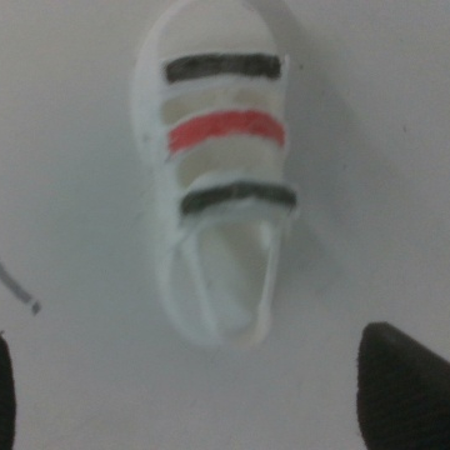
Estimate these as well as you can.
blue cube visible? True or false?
False
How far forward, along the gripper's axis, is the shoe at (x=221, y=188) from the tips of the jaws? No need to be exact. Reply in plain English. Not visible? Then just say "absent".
Approx. 3 inches.
